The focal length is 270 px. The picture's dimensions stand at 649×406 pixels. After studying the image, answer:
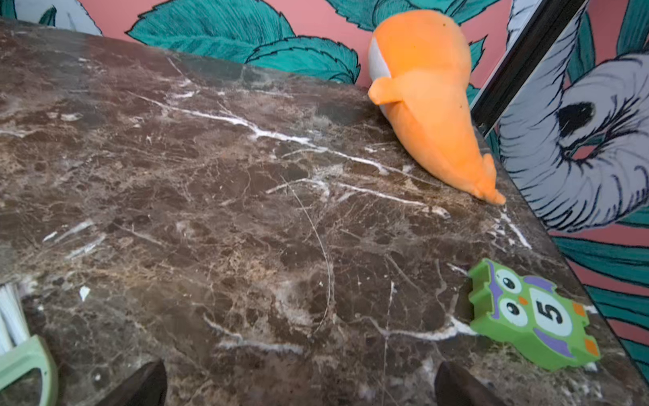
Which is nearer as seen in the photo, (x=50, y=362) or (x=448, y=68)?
(x=50, y=362)

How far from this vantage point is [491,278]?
0.197 m

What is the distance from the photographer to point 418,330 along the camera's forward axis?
0.177 meters

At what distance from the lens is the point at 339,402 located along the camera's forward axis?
138 millimetres

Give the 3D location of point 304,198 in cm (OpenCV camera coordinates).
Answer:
(-1.8, -0.3, 23.2)

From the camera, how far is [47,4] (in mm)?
347

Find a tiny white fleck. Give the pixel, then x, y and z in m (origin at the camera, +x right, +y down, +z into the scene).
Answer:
[83, 293], at (-0.140, 0.049, 0.141)

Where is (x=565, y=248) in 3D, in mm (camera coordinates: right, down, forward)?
(269, 49, 331)

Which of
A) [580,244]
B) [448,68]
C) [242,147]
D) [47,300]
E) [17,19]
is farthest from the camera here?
[17,19]

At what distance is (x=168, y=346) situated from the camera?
0.441 ft

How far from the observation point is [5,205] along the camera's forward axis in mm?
163

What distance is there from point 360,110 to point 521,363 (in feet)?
0.927

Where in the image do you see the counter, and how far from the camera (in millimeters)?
(208,180), 219 millimeters

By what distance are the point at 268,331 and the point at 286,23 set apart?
0.382 m

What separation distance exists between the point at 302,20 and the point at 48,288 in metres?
0.393

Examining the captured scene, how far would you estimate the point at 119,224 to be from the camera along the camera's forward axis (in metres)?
0.174

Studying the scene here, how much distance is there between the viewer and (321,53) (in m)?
0.412

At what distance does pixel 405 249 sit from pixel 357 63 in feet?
1.002

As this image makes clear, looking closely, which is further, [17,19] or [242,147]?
[17,19]
